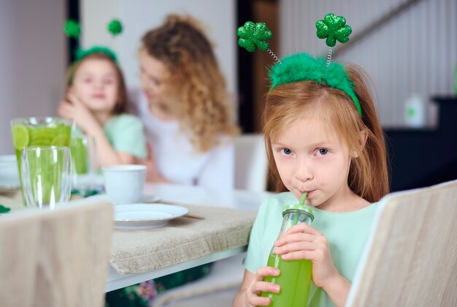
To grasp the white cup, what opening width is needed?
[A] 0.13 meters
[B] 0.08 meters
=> [B] 0.08 meters
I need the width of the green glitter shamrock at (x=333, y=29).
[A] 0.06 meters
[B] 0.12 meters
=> [A] 0.06 meters
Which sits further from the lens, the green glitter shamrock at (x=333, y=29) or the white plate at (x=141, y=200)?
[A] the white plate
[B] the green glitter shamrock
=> [A] the white plate
